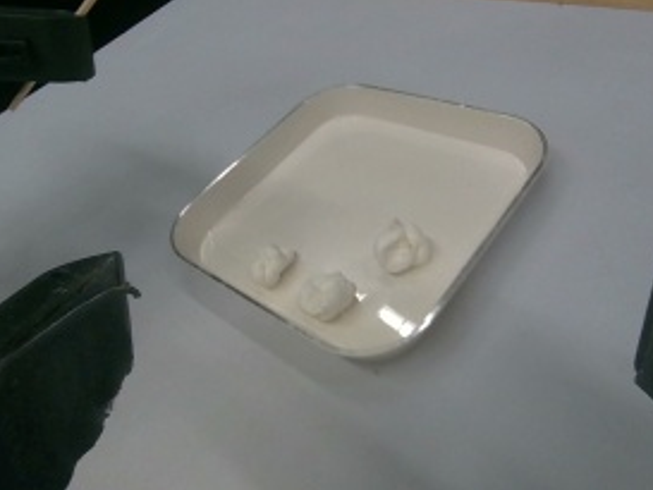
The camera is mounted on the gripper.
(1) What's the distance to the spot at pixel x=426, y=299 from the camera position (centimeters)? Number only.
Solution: 21.5
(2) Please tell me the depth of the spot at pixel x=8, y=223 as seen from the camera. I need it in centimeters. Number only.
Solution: 34.9
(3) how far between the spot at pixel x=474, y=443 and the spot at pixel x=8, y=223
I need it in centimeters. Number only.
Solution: 32.7
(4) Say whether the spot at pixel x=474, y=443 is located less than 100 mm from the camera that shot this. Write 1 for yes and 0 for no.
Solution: 0
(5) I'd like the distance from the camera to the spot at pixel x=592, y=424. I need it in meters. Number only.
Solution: 0.170
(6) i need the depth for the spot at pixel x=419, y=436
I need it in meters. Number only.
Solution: 0.183
